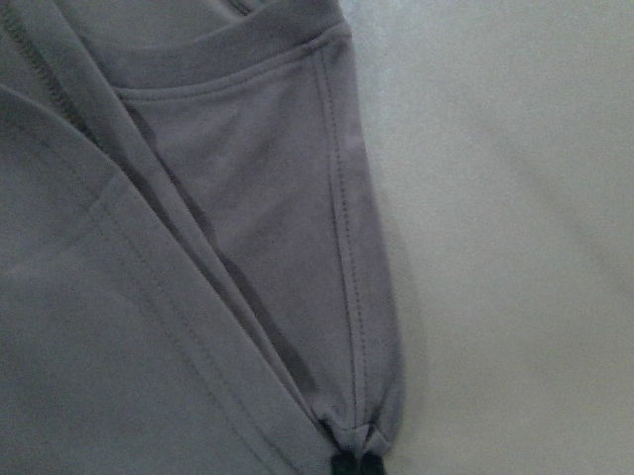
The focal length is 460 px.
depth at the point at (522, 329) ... 14.9 centimeters
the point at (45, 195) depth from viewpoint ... 16.9 centimeters
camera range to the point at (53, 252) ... 16.5 centimeters
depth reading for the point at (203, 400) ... 15.5 centimeters
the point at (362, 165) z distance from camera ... 15.7 centimeters
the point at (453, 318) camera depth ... 15.1 centimeters
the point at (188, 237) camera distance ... 16.0 centimeters
